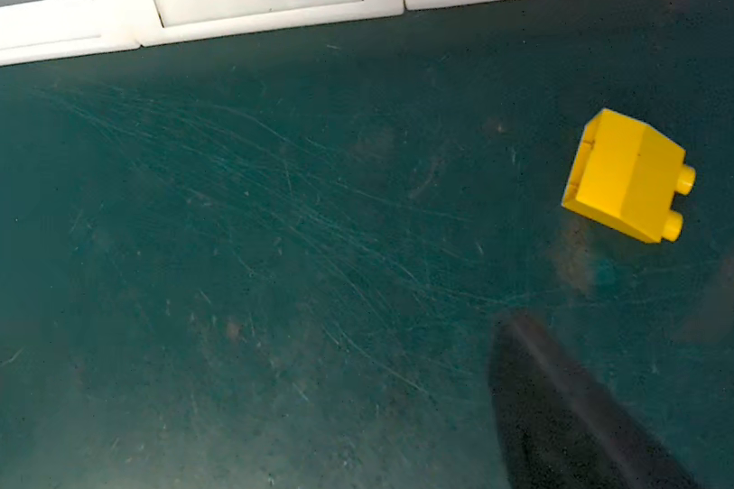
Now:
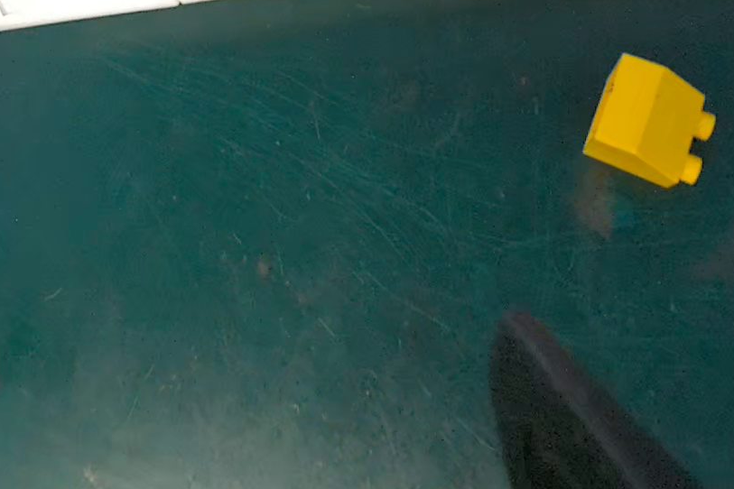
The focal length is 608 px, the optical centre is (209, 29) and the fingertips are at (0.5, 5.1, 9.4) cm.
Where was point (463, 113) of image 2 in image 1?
[439, 162]
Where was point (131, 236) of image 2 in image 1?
[93, 295]
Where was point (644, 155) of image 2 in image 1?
[626, 214]
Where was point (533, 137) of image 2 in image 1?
[510, 188]
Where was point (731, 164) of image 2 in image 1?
[711, 219]
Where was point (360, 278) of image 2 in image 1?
[335, 339]
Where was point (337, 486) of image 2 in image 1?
out of view
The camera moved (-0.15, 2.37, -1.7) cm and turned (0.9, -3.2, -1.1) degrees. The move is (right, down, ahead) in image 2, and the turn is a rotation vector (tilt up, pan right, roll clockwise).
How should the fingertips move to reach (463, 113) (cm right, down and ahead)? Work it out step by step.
Match in image 1: (439, 162)
Lens distortion: small
Corrected for the turn = (439, 162) rotated by (-0.9, 3.2, 1.1) degrees = (477, 180)
Shift in y = 180 - 113 = 67 px
Pixels from centre = 180 - 29 = 151 px
Depth = (focal length * move down - pixels from centre * move ahead) / shift = (608 * 2.37 - 151 * (-1.7)) / 67 = (1440.96 - (-256.7)) / 67 = 1697.66 / 67 = 25.3 cm
Right of the camera ~ 10.6 cm
Down from the camera ~ 3.3 cm
From the fingertips = (right, down, depth) - fingertips = (10.6, 3.3, 25.3) - (0.5, 5.1, 9.4) = (10.1, -1.8, 15.9) cm
Between the fingers? no
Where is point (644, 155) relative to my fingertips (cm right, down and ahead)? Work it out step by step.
Match in image 1: (626, 214)
Lens distortion: small
Corrected for the turn = (626, 214) rotated by (-0.9, 3.2, 1.1) degrees = (676, 241)
Shift in y = 241 - 155 = 86 px
Pixels from centre = 241 - 29 = 212 px
Depth = (focal length * move down - pixels from centre * move ahead) / shift = (608 * 2.37 - 212 * (-1.7)) / 86 = (1440.96 - (-360.4)) / 86 = 1801.36 / 86 = 20.9 cm
Right of the camera ~ 15.0 cm
Down from the camera ~ 4.1 cm
From the fingertips = (right, down, depth) - fingertips = (15.0, 4.1, 20.9) - (0.5, 5.1, 9.4) = (14.5, -1.0, 11.5) cm
Between the fingers? no
